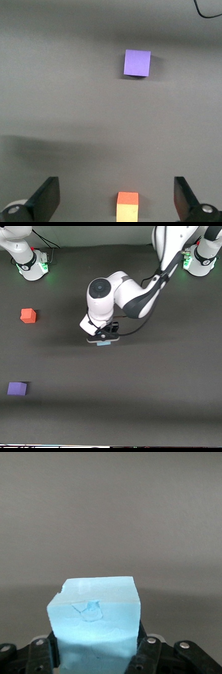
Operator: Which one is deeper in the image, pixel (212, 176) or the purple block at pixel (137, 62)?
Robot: The more distant is pixel (212, 176).
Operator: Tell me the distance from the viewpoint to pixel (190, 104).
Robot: Pixel (190, 104) sits about 20.8 inches away.
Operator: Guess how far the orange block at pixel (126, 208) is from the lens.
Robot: It's about 21.1 inches away.
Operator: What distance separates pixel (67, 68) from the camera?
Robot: Around 21.9 inches.
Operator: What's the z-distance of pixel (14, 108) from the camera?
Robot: Approximately 23.3 inches.
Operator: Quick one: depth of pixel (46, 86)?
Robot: It's about 22.4 inches away.
